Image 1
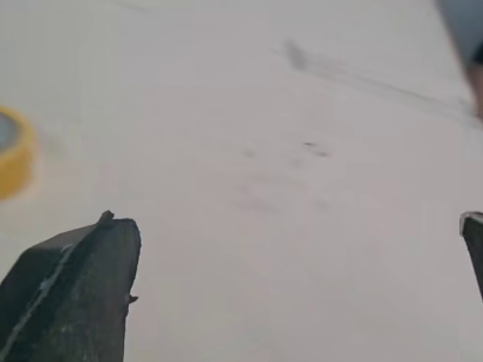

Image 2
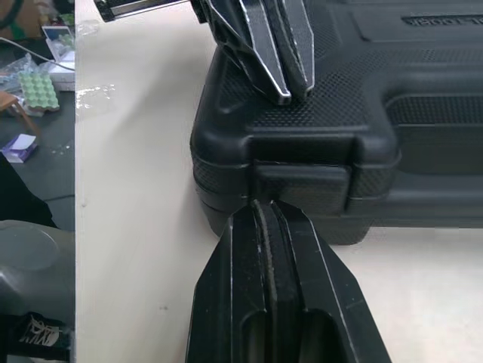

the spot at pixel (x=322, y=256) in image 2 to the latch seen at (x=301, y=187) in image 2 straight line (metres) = 0.04
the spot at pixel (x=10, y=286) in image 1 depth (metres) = 0.06
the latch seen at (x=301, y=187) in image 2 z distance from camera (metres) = 0.10
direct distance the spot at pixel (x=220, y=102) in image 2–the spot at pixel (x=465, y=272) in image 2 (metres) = 0.12
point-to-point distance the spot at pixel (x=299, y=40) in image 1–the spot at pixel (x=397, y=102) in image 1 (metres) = 0.10
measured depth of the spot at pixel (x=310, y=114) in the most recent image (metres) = 0.10
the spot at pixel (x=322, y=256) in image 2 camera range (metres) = 0.06
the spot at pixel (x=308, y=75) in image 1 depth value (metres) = 0.37
